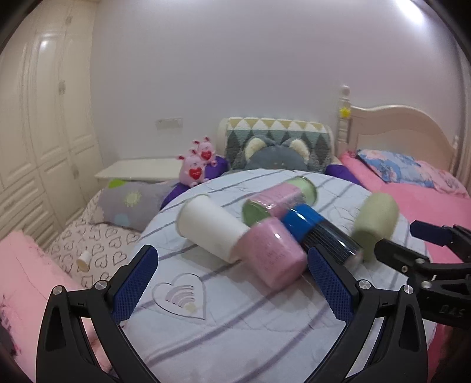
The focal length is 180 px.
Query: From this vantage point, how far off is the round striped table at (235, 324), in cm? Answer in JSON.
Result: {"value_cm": 15.0}
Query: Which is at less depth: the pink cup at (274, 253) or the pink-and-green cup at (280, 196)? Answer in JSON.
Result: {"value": "pink cup"}
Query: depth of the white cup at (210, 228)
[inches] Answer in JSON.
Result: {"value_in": 8.3}
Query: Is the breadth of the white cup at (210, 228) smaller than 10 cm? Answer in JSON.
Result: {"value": true}
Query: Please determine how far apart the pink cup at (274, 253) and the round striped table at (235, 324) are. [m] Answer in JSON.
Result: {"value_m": 0.085}
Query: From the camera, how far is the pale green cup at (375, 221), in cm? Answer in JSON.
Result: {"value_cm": 19.2}
